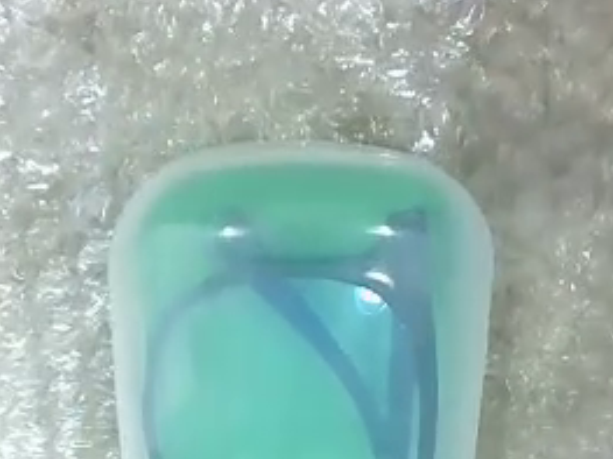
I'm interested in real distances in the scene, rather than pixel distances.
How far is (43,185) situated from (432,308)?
0.073 metres

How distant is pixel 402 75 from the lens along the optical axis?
0.494 ft

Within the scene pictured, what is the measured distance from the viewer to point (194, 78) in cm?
14.8

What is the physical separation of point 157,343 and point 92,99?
0.148 ft

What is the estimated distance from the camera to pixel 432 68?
0.495 ft

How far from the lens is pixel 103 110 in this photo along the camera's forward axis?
5.82 inches

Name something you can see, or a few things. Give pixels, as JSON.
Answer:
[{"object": "pale mint-green glasses case", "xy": [299, 262]}]

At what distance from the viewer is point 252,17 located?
5.79 inches

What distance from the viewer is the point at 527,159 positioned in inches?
6.05

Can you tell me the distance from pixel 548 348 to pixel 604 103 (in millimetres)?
49

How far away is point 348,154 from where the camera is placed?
0.452ft

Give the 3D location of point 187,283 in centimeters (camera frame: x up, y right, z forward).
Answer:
(-0.9, -2.0, 13.8)

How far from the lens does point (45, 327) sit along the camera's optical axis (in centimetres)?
15.4

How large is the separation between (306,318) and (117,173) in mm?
44

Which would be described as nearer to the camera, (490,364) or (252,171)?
(252,171)

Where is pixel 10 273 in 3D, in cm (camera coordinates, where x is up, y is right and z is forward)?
(-0.7, -5.5, 15.2)

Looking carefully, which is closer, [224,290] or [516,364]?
[224,290]
